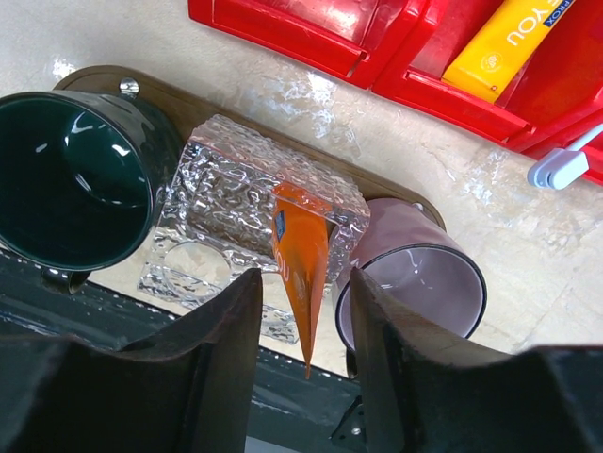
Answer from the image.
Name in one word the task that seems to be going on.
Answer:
sorting
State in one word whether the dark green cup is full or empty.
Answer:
empty
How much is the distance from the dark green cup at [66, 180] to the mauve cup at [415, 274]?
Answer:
approx. 10.0in
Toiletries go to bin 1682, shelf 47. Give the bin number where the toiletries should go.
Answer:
bin 1682
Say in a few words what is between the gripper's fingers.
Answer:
a shiny orange tube-like item
